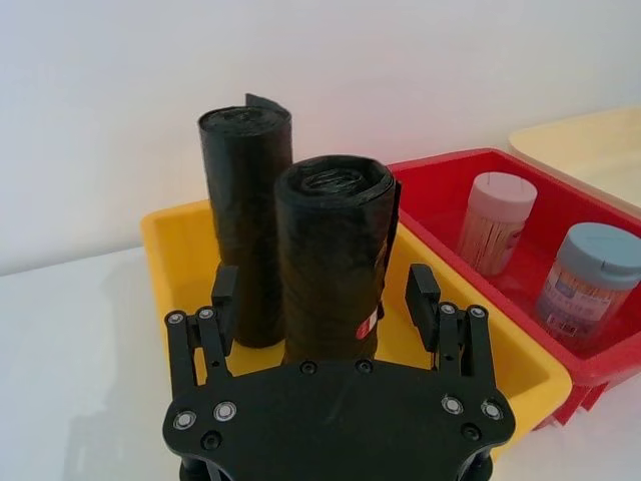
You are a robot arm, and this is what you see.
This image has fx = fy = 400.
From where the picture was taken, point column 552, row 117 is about 561 millimetres away.
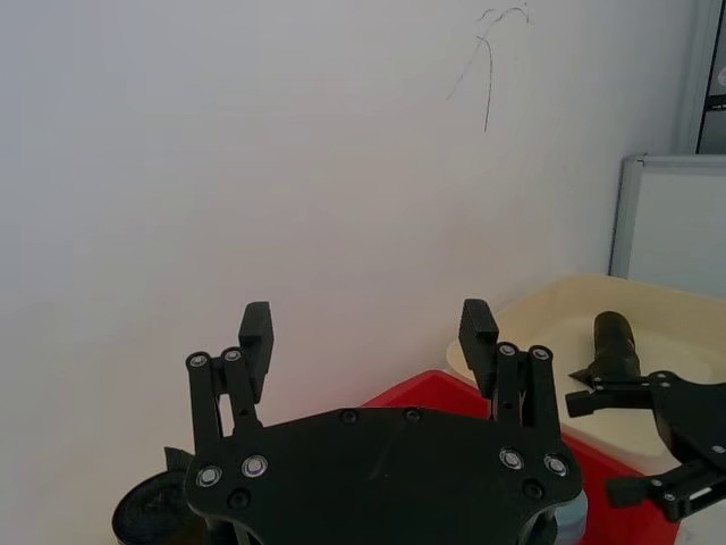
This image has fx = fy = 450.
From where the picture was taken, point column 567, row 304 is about 686 millimetres away.
